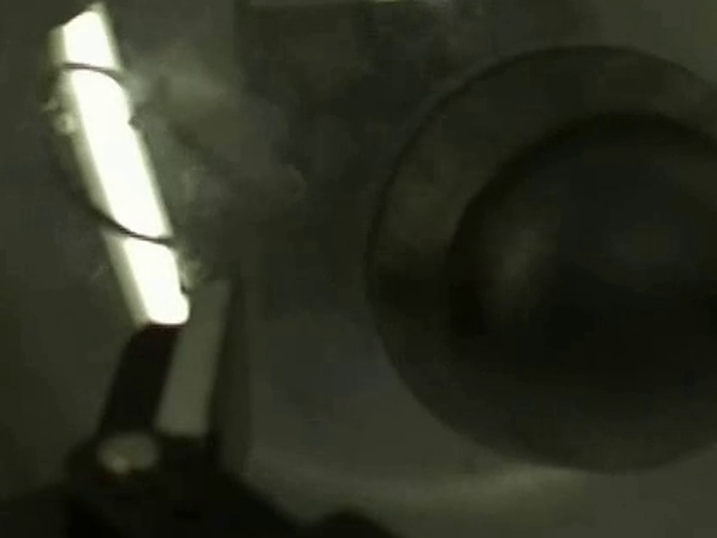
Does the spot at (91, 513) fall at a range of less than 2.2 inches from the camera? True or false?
false

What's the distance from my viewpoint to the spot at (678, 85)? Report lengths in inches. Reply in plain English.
Depth: 6.4 inches.

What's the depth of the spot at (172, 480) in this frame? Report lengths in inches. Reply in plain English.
Approximately 4.5 inches.

